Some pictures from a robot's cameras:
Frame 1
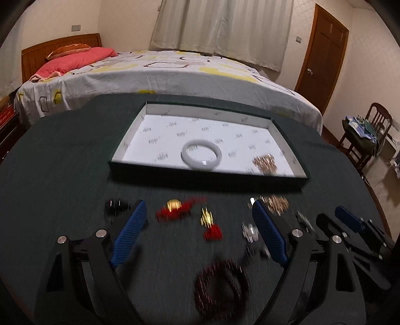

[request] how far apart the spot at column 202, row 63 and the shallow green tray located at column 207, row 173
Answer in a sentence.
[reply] I get 813 mm.
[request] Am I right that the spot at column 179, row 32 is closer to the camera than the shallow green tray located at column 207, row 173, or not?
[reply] No.
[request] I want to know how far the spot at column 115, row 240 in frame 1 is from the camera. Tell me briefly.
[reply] Somewhere near 66 mm.
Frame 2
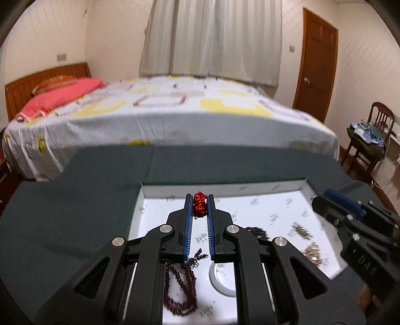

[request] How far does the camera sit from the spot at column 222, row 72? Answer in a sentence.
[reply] It's roughly 1513 mm from the lens.
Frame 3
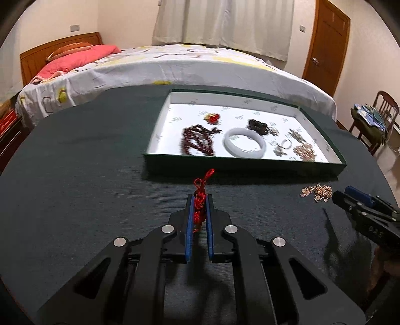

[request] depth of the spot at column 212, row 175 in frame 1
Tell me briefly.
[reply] Roughly 199 mm.
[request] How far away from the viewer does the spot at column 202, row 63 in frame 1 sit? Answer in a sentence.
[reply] It's roughly 765 mm from the lens.
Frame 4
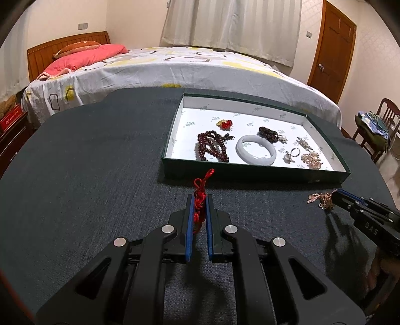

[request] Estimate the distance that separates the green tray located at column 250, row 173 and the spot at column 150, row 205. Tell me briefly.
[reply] Estimated: 121 mm.
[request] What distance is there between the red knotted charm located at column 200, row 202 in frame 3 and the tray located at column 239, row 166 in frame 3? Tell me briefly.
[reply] Approximately 74 mm.
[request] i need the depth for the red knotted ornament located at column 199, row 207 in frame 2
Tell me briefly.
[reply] 116 mm.
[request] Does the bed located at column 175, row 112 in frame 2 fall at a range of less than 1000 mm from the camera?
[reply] Yes.
